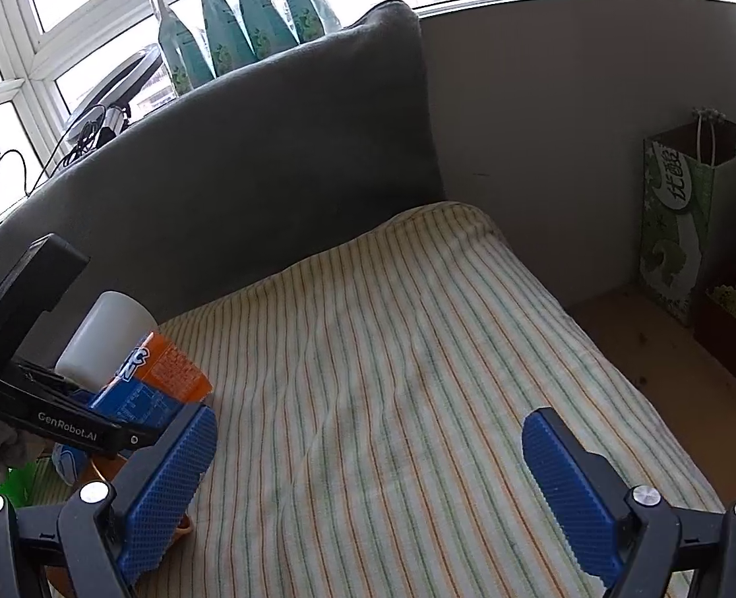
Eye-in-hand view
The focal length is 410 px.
Prompt: please estimate depth for the surface at 252,100
I need it in inches.
Response: 13.2 inches

Prompt: Estimate depth: the surface at 244,591. I need it in inches.
Response: 6.1 inches

Prompt: If I'm looking through this camera, how far away is the surface at 206,293? I need it in inches.
Response: 16.7 inches

Prompt: Say the depth of the surface at 531,85. I need it in inches.
Response: 14.3 inches

